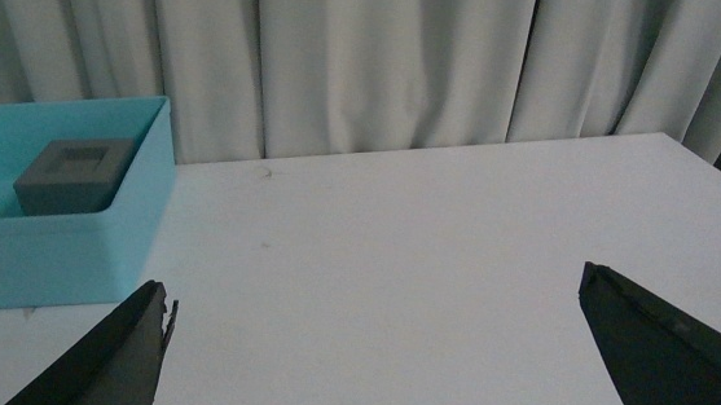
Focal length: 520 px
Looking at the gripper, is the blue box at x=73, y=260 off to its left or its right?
For the blue box at x=73, y=260, it's left.
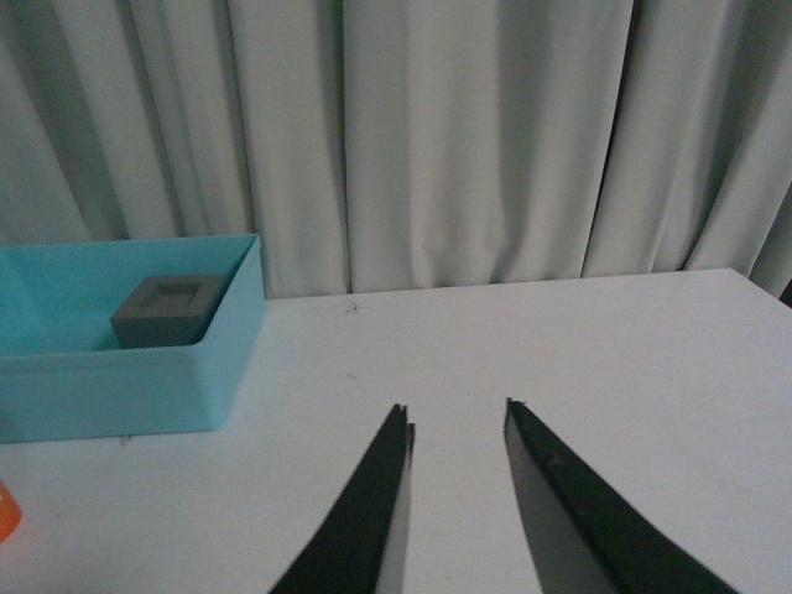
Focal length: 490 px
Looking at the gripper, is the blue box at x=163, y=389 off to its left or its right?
For the blue box at x=163, y=389, it's left.
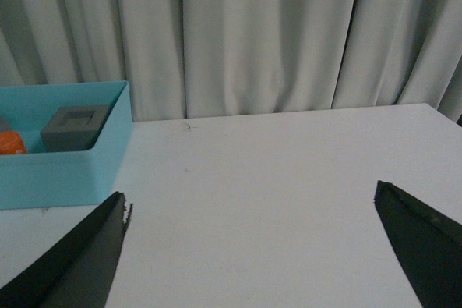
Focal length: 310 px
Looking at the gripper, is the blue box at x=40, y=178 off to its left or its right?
For the blue box at x=40, y=178, it's left.
